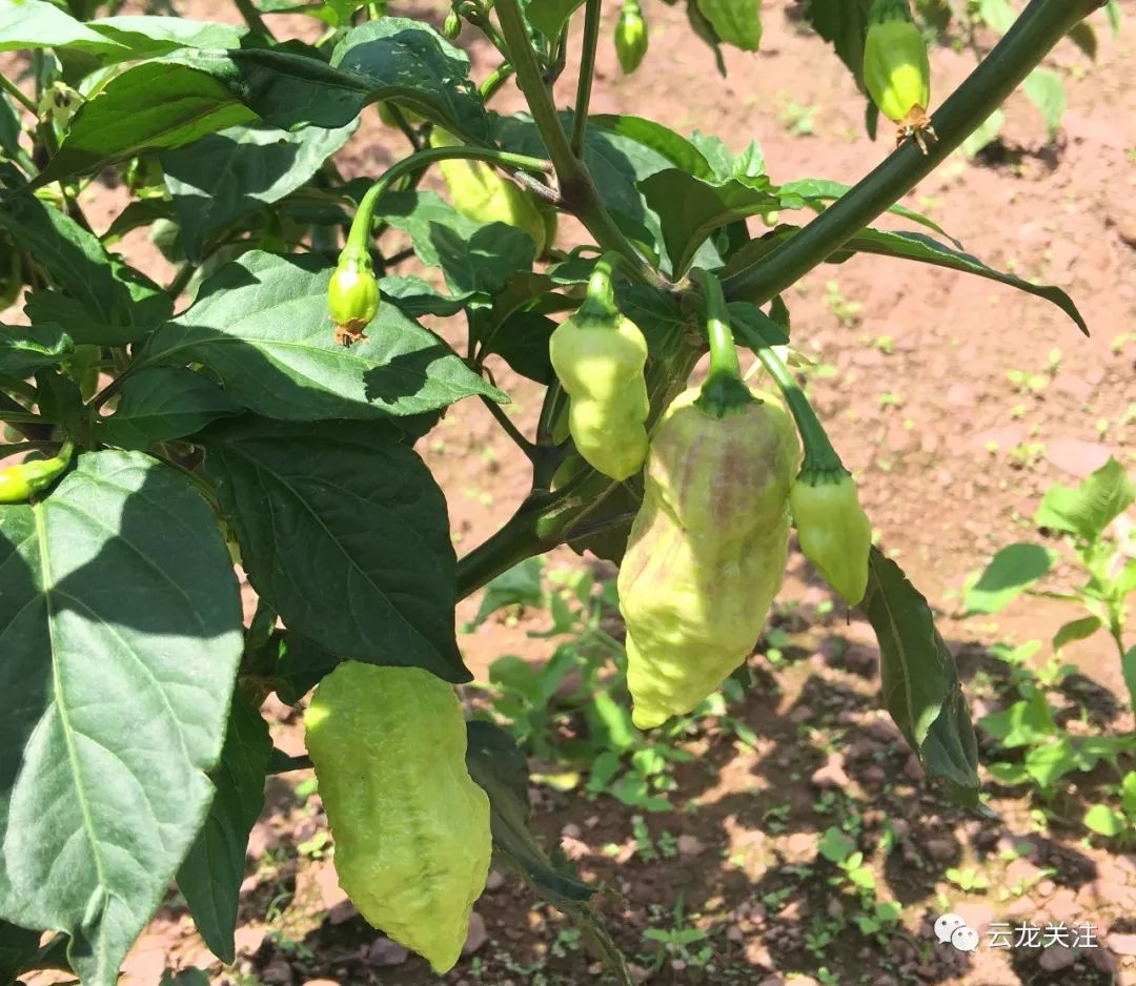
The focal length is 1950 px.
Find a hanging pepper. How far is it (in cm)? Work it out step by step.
Position in the image: (707, 533)
Edge pixels: (663, 720), (717, 285)
Span in pixels = sqrt((717 - 663)^2 + (720 - 285)^2) = 438 px
Actual span ≈ 8.0 cm
Depth = focal length * actual span / span in pixels = 1950 * 8.0 / 438 = 35.6 cm
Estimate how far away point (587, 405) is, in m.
0.34
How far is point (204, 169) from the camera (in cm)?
47.5
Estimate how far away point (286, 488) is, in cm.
39.8
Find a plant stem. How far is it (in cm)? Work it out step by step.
Position in the image: (416, 166)
Edge pixels: (348, 233), (541, 159)
Span in pixels = sqrt((541 - 348)^2 + (233 - 159)^2) = 207 px
Actual span ≈ 4.1 cm
Depth = focal length * actual span / span in pixels = 1950 * 4.1 / 207 = 38.6 cm
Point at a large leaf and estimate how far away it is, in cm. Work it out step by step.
Position in the image: (304, 351)
Edge pixels: (179, 316), (502, 395)
Span in pixels = sqrt((502 - 179)^2 + (395 - 316)^2) = 333 px
Actual span ≈ 6.7 cm
Depth = focal length * actual span / span in pixels = 1950 * 6.7 / 333 = 39.2 cm
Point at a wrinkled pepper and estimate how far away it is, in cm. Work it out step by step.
Position in the image: (400, 803)
Edge pixels: (361, 662), (443, 971)
Span in pixels = sqrt((443 - 361)^2 + (971 - 662)^2) = 320 px
Actual span ≈ 7.0 cm
Depth = focal length * actual span / span in pixels = 1950 * 7.0 / 320 = 42.7 cm
